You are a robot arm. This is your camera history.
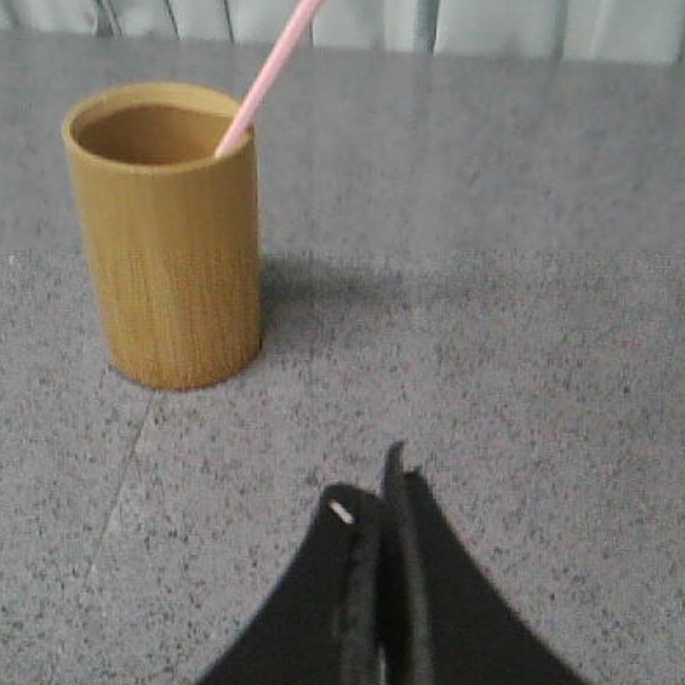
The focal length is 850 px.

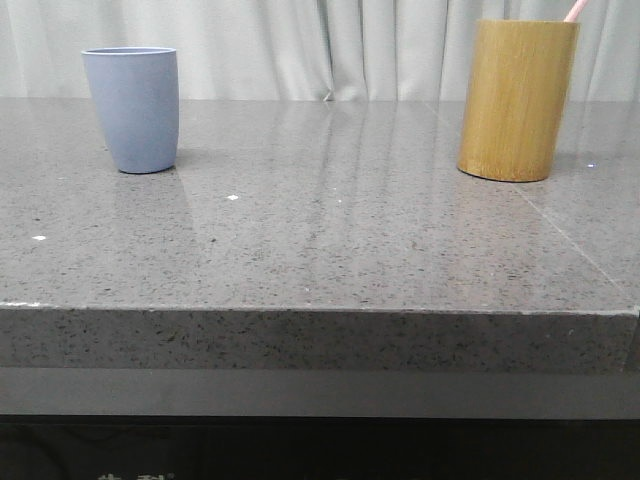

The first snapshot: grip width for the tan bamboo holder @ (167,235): 3 inches
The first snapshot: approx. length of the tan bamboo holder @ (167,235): 6 inches
